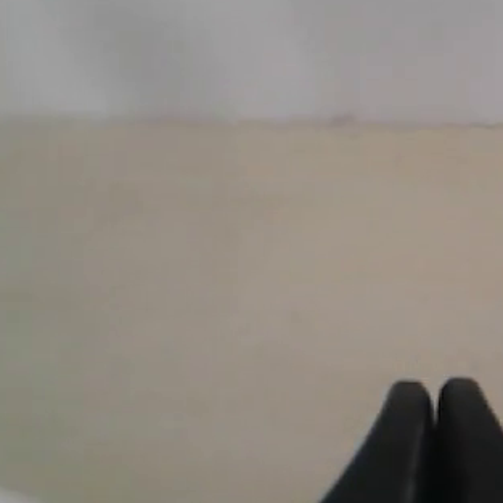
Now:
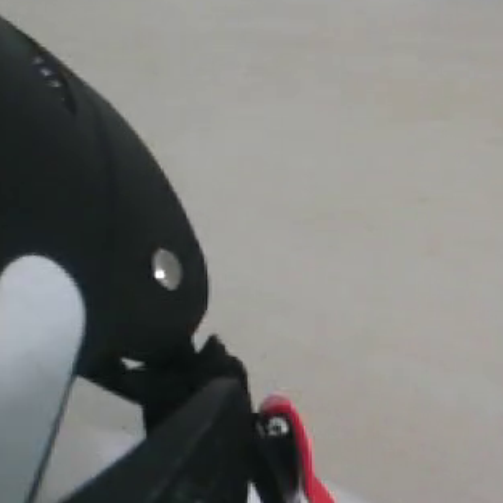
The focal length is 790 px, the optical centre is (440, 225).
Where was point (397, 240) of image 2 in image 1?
[112, 308]
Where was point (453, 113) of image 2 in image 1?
[172, 202]
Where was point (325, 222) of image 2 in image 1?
[34, 299]
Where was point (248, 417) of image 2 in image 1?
on the gripper
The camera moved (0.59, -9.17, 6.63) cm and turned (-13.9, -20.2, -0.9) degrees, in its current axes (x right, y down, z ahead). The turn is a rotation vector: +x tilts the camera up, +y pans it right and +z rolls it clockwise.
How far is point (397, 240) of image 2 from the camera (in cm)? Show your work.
Same point in image 1: (112, 308)
Lens distortion: small
With the camera's turn undone = (112, 308) rotated by (13.9, 20.2, 0.9) degrees = (408, 112)
Shift in y = 112 − 240 = -128 px
Pixels from centre = 112 − 225 = -113 px
Depth = (focal length × move down − pixels from centre × move ahead) / shift = (790 × (-9.17) − (-113) × 6.63) / (-128) = (-7244.3 − (-749.19)) / (-128) = -6495.11 / (-128) = 50.7 cm
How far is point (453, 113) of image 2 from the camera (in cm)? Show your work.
Same point in image 1: (172, 202)
Lens distortion: small
With the camera's turn undone = (172, 202) rotated by (13.9, 20.2, 0.9) degrees = (459, 8)
Shift in y = 8 − 113 = -105 px
Pixels from centre = 8 − 225 = -217 px
Depth = (focal length × move down − pixels from centre × move ahead) / shift = (790 × (-9.17) − (-217) × 6.63) / (-105) = (-7244.3 − (-1438.71)) / (-105) = -5805.59 / (-105) = 55.3 cm
